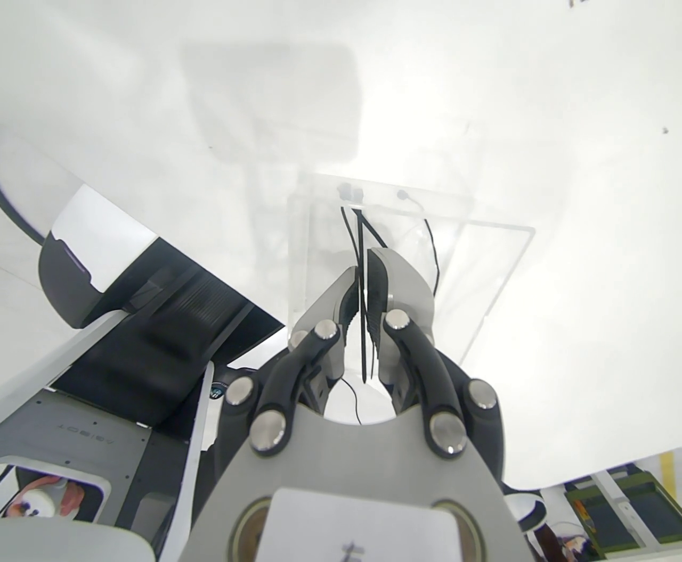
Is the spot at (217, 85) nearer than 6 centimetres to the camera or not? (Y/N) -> N.
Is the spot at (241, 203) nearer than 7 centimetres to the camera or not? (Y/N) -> N.
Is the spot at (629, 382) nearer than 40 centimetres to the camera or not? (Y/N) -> Y.
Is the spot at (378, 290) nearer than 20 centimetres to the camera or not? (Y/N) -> Y.
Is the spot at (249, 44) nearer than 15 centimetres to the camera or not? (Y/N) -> Y.
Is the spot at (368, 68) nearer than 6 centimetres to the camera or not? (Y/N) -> N.
